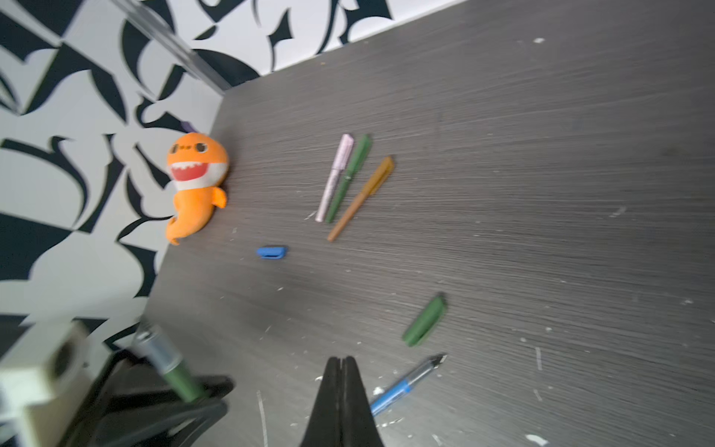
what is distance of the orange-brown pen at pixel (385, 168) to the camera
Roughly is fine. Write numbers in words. fourteen inches
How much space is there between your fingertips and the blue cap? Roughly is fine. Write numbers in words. thirteen inches
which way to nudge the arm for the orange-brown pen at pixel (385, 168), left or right right
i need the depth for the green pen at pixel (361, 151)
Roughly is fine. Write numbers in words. fifteen inches
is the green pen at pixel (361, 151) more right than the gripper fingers yes
